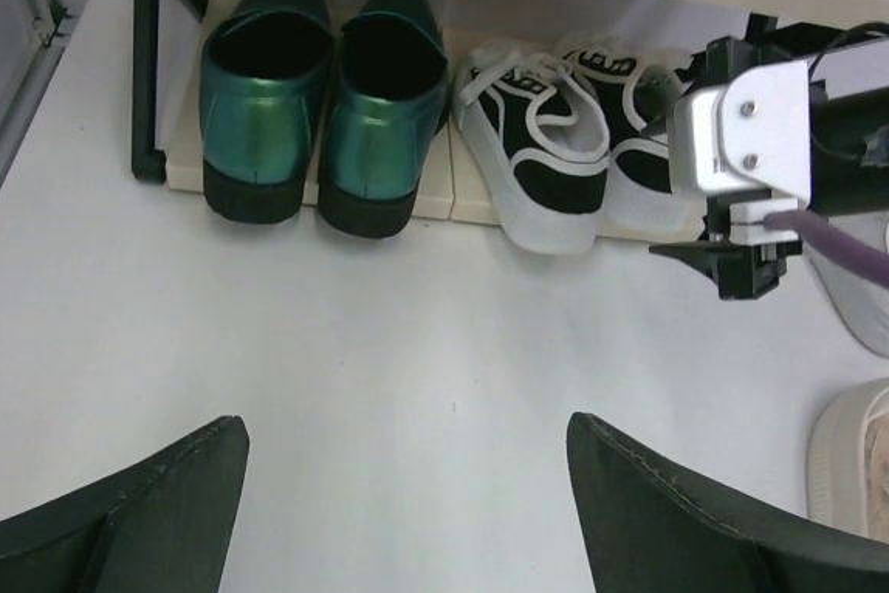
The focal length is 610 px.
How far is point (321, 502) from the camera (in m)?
0.380
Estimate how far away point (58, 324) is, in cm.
40.8
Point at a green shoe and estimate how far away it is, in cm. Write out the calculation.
Position in the image: (264, 58)
Endpoints: (200, 101), (322, 101)
Apparent span = 322 - 200 = 122 px
True span: about 7.7 cm
Depth = focal length * true span / apparent span = 610 * 7.7 / 122 = 38.5 cm
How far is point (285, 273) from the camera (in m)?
0.461
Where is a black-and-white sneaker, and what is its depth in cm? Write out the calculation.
Position in the image: (533, 127)
Endpoints: (482, 170), (603, 117)
Apparent span = sqrt((603 - 482)^2 + (170 - 117)^2) = 132 px
True span: about 9.8 cm
Depth = focal length * true span / apparent span = 610 * 9.8 / 132 = 45.3 cm
